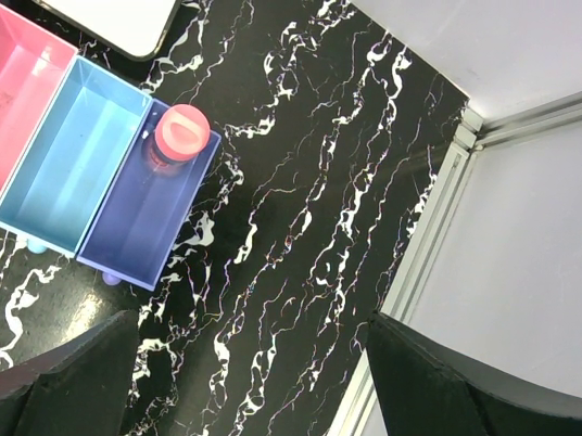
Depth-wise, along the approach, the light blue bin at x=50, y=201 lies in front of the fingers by 25.0 centimetres.
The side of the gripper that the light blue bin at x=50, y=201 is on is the left.
